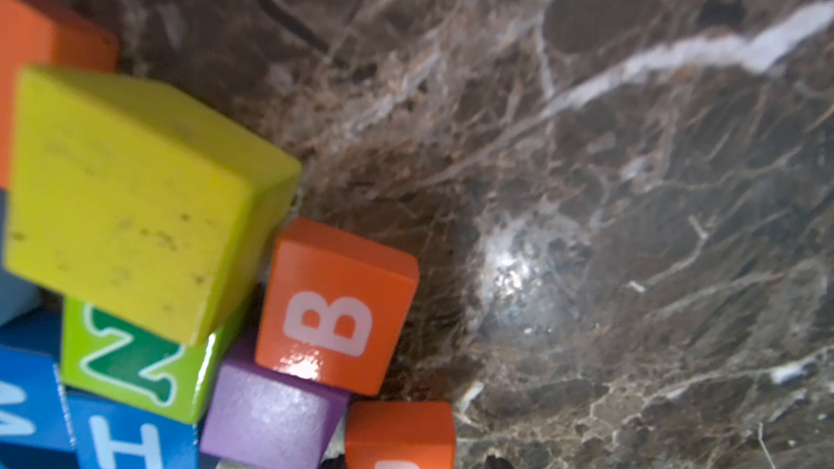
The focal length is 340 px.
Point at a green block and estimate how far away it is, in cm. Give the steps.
Location: (153, 373)
Endpoints: (62, 359), (219, 362)
Apparent size = sqrt((219 - 62)^2 + (362 - 359)^2) = 157 px
True size ≈ 3.3 cm
Distance = focal length * true size / apparent size = 340 * 3.3 / 157 = 7.1 cm
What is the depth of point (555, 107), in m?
0.072
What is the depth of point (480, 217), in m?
0.080
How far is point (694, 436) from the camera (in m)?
0.111
